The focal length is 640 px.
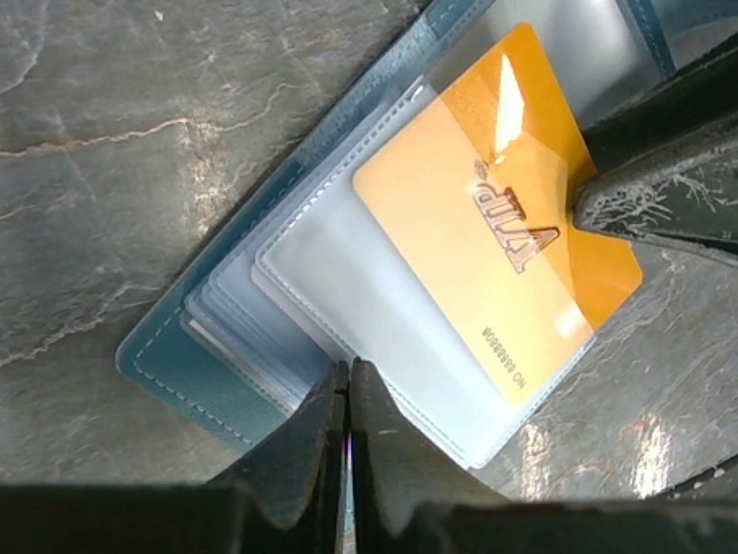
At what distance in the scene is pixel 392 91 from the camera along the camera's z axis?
0.140 m

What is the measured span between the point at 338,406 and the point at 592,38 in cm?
12.2

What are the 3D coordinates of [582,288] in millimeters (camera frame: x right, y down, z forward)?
(57, 3, 172)

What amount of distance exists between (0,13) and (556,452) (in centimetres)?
19.9

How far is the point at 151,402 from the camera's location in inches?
5.42

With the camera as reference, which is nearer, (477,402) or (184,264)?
(184,264)

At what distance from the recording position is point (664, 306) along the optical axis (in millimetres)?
227

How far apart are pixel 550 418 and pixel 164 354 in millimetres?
132

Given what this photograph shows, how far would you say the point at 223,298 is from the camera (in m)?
0.134

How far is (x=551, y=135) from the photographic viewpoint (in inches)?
6.01

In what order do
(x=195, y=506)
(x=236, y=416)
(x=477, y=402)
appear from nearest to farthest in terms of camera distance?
(x=195, y=506) < (x=236, y=416) < (x=477, y=402)

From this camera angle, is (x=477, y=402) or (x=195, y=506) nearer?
(x=195, y=506)

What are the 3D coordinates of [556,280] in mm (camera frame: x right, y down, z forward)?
(49, 1, 166)

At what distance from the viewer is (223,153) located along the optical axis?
132 millimetres

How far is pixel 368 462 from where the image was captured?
8.7 centimetres

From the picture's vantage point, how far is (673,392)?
0.808 feet

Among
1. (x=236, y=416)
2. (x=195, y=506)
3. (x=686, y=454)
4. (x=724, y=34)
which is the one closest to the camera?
(x=195, y=506)

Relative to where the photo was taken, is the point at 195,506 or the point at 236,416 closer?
the point at 195,506

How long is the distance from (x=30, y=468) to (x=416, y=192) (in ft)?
0.330

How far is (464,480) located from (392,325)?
7.2 centimetres

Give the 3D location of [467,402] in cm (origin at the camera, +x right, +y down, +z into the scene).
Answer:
(2.6, 3.3, 16.9)

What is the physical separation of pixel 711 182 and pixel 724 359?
0.483ft

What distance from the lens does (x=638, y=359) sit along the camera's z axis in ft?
0.749
